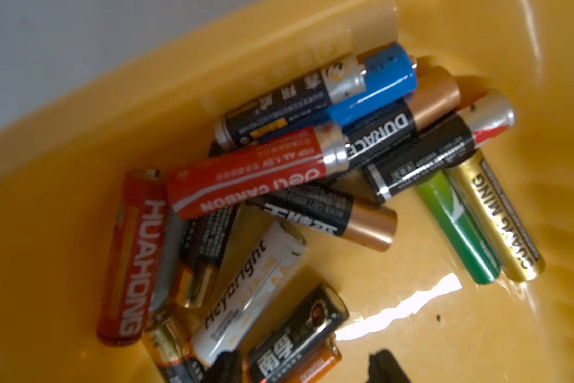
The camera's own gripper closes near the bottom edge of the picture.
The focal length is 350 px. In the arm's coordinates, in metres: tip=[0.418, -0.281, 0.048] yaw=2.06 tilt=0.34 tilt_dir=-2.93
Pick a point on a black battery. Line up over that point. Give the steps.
Black battery: pixel (299, 331)
Where the gripper would land: (303, 330)
Error right in the picture ≈ 0.000 m
Error up in the picture ≈ -0.001 m
Picture right, in the arm's axes = (cos(yaw), sin(yaw)) = (cos(2.06), sin(2.06)) = (-0.470, 0.883)
Picture up, in the arm's axes = (-sin(yaw), cos(yaw)) = (-0.883, -0.470)
Move = error right × picture right + error up × picture up = 0.000 × (-0.470, 0.883) + (-0.001) × (-0.883, -0.470) = (0.001, 0.000) m
Target = tip + move = (0.418, -0.281) + (0.001, 0.000) = (0.419, -0.281) m
Distance to move = √(0.001² + 0.000²) = 0.001 m
Lined up before moving (within 0.02 m)? 0.001 < 0.02, so yes
